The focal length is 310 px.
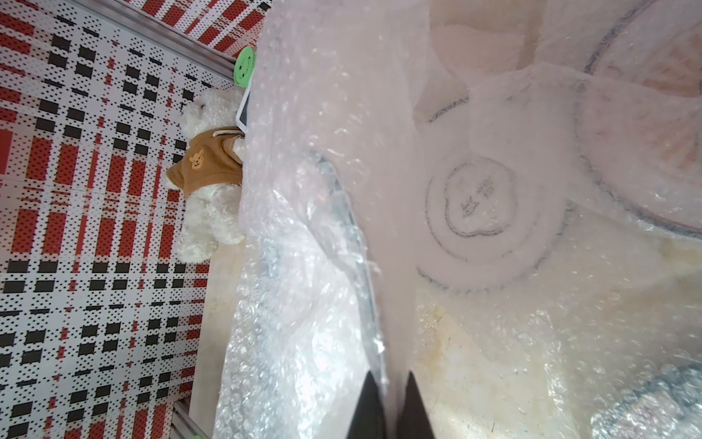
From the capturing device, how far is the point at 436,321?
0.997ft

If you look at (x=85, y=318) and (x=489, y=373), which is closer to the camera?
(x=489, y=373)

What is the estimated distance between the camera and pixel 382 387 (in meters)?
0.083

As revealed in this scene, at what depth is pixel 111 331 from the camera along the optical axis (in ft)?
2.154

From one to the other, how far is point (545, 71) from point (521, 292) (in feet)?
0.611

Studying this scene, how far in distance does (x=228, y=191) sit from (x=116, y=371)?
0.434 m

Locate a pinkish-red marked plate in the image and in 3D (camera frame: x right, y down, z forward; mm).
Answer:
(694, 68), at (243, -100, 196)

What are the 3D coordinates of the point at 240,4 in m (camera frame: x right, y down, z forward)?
(-0.209, -0.384, 0.603)

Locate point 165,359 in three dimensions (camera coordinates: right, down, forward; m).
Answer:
(-0.414, 0.295, 0.727)

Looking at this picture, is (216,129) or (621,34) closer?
(621,34)

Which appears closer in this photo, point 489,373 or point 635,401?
point 635,401

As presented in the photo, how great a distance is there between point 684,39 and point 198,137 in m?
0.657

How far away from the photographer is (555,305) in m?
0.235

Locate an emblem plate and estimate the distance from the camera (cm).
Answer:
[472, 204], 29.3 cm

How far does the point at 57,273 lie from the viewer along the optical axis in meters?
0.597

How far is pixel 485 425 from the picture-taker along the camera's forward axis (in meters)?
0.260

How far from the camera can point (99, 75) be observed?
0.631 metres

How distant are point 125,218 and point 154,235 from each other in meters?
0.062

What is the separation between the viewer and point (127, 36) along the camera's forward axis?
66.0cm
